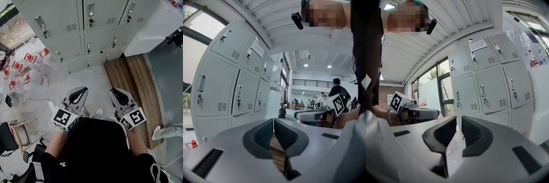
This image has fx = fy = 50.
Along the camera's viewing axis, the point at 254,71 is 59.3cm out.
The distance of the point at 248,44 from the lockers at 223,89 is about 54.3cm.
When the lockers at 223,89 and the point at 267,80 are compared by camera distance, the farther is the point at 267,80.
